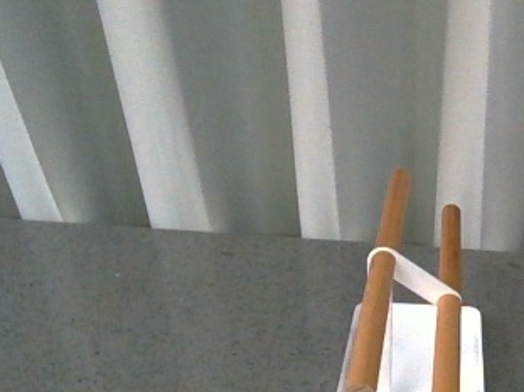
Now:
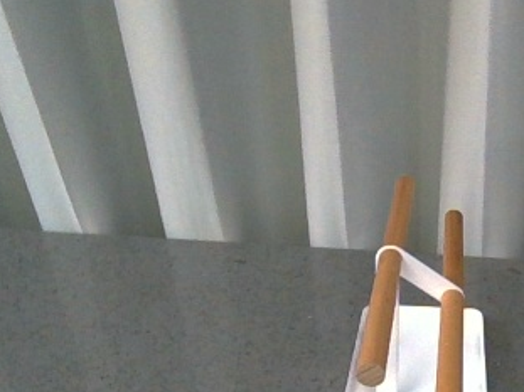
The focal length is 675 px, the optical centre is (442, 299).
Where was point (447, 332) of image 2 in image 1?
[443, 343]
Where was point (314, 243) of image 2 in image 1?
[305, 234]
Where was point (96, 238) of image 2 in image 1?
[78, 227]
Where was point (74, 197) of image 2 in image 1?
[54, 184]
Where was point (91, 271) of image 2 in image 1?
[72, 264]
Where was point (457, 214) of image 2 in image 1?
[454, 209]
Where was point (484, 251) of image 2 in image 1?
[482, 244]
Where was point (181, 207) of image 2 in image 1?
[165, 196]
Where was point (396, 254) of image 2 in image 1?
[390, 257]
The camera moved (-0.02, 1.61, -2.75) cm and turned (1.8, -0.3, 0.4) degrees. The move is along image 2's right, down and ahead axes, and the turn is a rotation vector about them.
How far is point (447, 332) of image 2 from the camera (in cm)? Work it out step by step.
Same point in image 1: (443, 343)
Lens distortion: small
Corrected for the turn = (443, 343) rotated by (-1.8, 0.3, -0.4) degrees = (447, 364)
Disparity in y = 364 - 332 = 32 px
Pixels from centre = 364 - 299 = 65 px
Depth = (focal length * move down - pixels from centre * move ahead) / disparity = (675 * 1.61 - 65 * (-2.75)) / 32 = (1086.75 - (-178.75)) / 32 = 1265.5 / 32 = 39.5 cm
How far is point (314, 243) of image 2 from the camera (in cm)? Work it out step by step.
Same point in image 1: (305, 234)
Lens distortion: small
Corrected for the turn = (305, 234) rotated by (-1.8, 0.3, -0.4) degrees = (309, 256)
Disparity in y = 256 - 243 = 13 px
Pixels from centre = 256 - 299 = -43 px
Depth = (focal length * move down - pixels from centre * move ahead) / disparity = (675 * 1.61 - (-43) * (-2.75)) / 13 = (1086.75 - 118.25) / 13 = 968.5 / 13 = 74.5 cm
